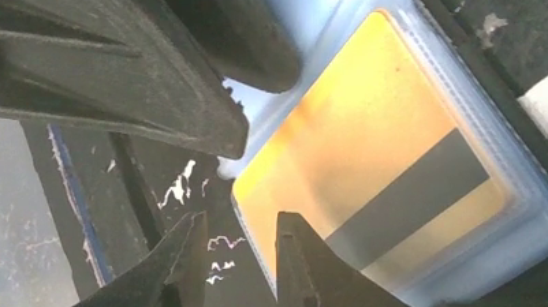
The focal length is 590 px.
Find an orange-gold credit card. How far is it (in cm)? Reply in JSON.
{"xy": [369, 164], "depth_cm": 15.4}
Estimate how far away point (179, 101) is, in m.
0.146
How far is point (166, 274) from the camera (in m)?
0.097
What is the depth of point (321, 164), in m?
0.166
